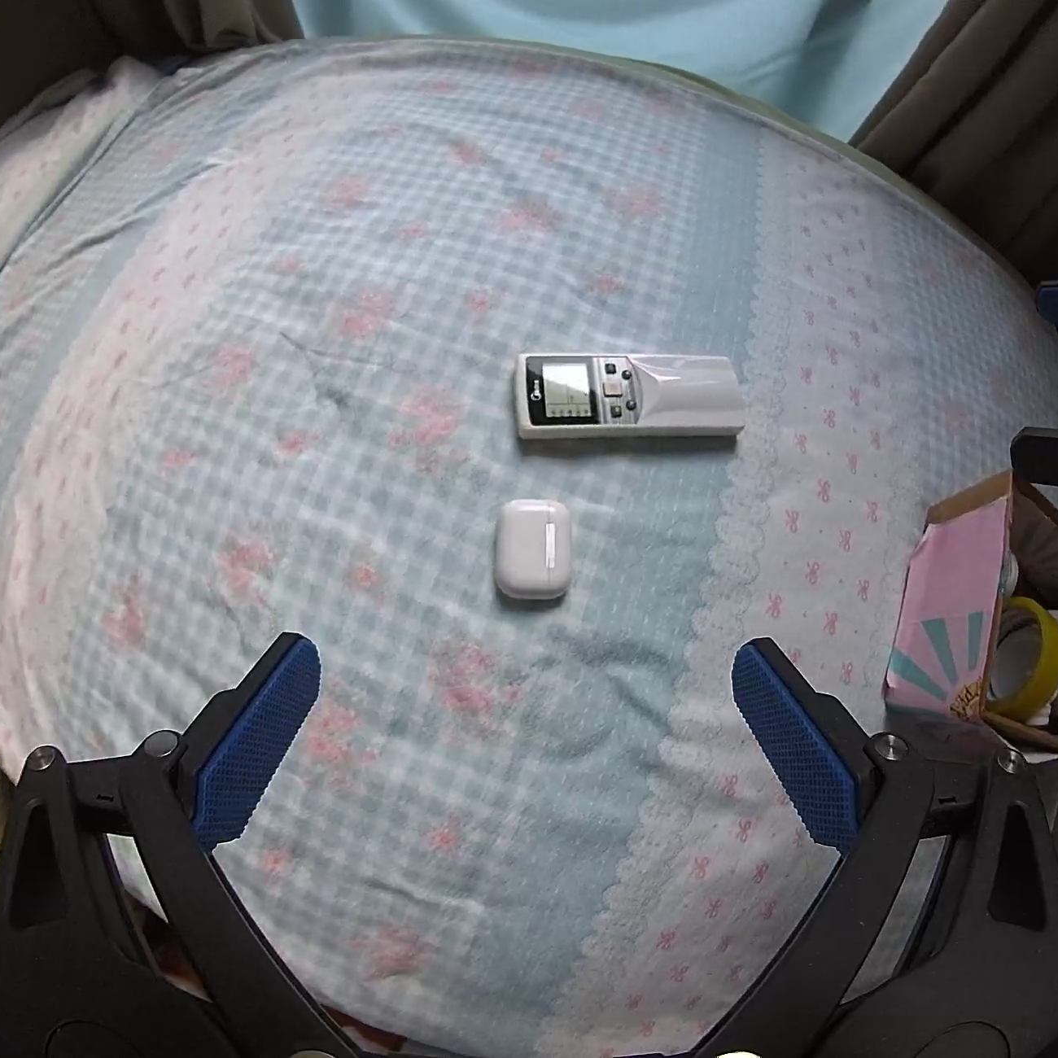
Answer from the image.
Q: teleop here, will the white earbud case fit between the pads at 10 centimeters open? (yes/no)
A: yes
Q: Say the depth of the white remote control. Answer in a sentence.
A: The camera sees the white remote control at a depth of 33.0 centimeters.
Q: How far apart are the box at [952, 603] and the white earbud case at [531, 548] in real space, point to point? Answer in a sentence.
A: The distance of the box from the white earbud case is about 30.9 centimeters.
